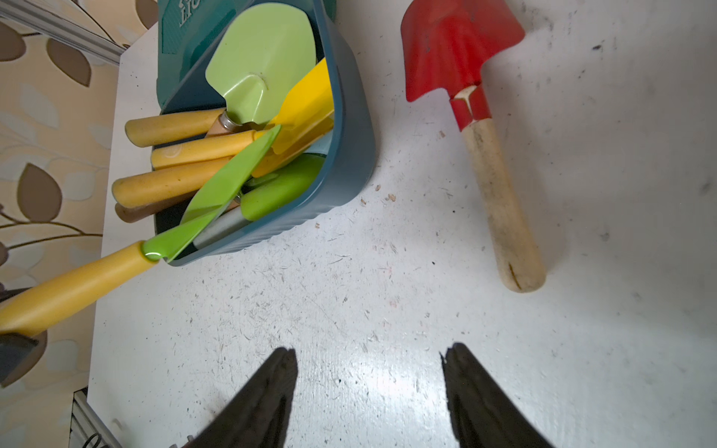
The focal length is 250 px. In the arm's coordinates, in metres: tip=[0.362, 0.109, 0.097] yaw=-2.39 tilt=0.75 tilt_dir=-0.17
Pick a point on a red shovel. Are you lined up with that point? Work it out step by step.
Red shovel: at (456, 33)
Where the gripper would land if lowered vertically: (430, 311)
Error right in the image ≈ 0.029 m
Error up in the image ≈ 0.159 m
Image right, in the arm's axes = (cos(yaw), sin(yaw)) = (cos(-2.39), sin(-2.39)) = (-0.731, -0.683)
Image up, in the arm's axes = (-sin(yaw), cos(yaw)) = (0.683, -0.731)
Move = error right × image right + error up × image up = 0.029 × (-0.731, -0.683) + 0.159 × (0.683, -0.731) = (0.087, -0.136) m
New position = tip + move = (0.362, 0.109) + (0.087, -0.136) = (0.449, -0.027) m
Length of the move = √(0.087² + (-0.136)²) = 0.161 m
Lined up (within 0.02 m)? 0.161 ≥ 0.02, so no
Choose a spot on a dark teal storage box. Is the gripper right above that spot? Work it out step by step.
Dark teal storage box: at (349, 164)
Where the gripper would land if lowered vertically: (430, 311)
Error right in the image ≈ -0.036 m
Error up in the image ≈ 0.090 m
Image right, in the arm's axes = (cos(yaw), sin(yaw)) = (cos(-2.39), sin(-2.39)) = (-0.731, -0.683)
Image up, in the arm's axes = (-sin(yaw), cos(yaw)) = (0.683, -0.731)
Move = error right × image right + error up × image up = -0.036 × (-0.731, -0.683) + 0.090 × (0.683, -0.731) = (0.088, -0.041) m
New position = tip + move = (0.362, 0.109) + (0.088, -0.041) = (0.450, 0.068) m
Length of the move = √(0.088² + (-0.041)²) = 0.097 m
Lined up (within 0.02 m)? 0.097 ≥ 0.02, so no
